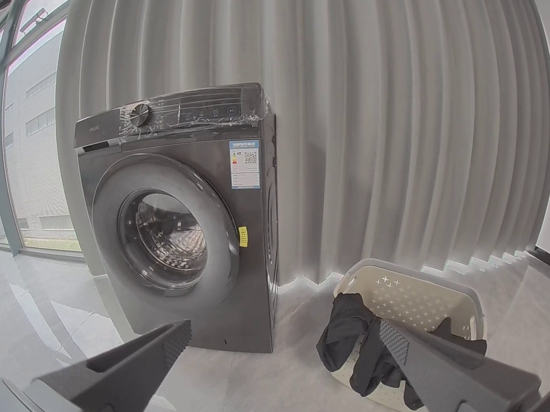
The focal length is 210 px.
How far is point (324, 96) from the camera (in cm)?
76.5
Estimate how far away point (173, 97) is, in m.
0.404
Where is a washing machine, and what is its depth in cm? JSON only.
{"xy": [178, 173], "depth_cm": 42.1}
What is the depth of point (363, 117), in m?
0.828
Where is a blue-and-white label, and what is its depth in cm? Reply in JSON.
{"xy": [244, 152], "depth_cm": 44.1}
